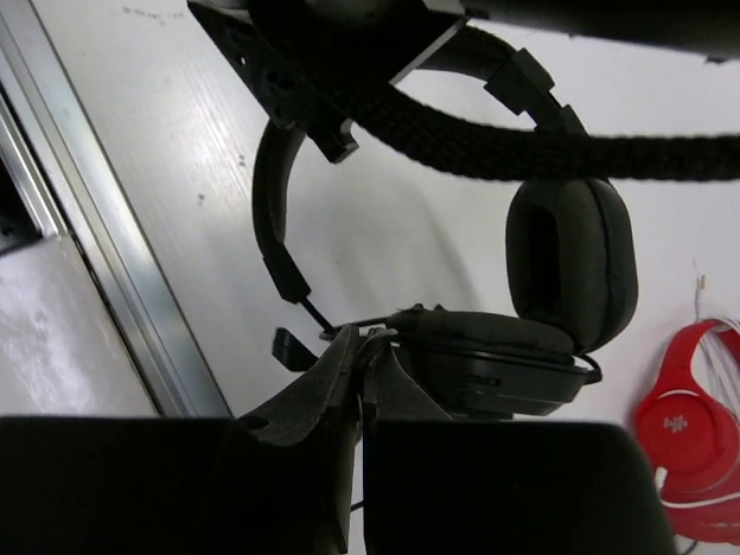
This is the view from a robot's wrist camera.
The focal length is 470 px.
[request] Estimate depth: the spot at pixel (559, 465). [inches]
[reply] I'd say 1.2 inches.
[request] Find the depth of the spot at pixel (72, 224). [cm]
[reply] The depth is 31.8 centimetres.
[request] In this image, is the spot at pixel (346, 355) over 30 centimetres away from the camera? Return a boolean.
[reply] false
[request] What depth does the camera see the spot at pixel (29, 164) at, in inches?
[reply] Somewhere near 12.3 inches.
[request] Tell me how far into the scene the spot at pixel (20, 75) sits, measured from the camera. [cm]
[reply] It's 31.8 centimetres away.
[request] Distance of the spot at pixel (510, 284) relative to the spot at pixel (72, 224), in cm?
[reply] Somewhere around 28.9 centimetres.
